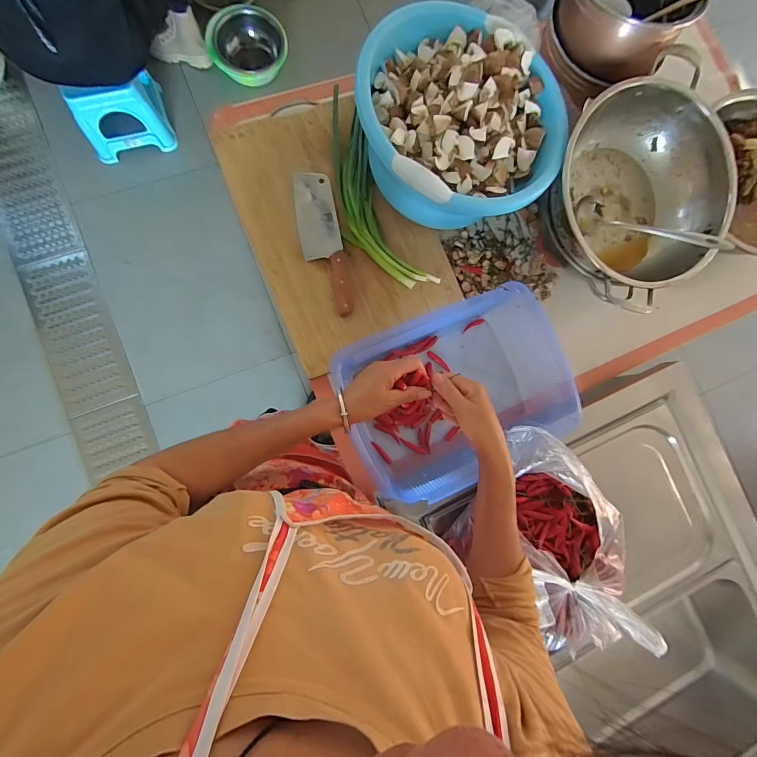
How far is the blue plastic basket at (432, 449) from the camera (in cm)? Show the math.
Endpoints: (351, 438), (564, 352)
Real size ≈ 41.1 cm
Apparent size = √((564 − 351)² + (438 − 352)²) = 230 px
Focal length ≈ 370 px
Distance from the camera = focal length × real size / apparent size = 370 × 41.1 / 230 = 66.1 cm
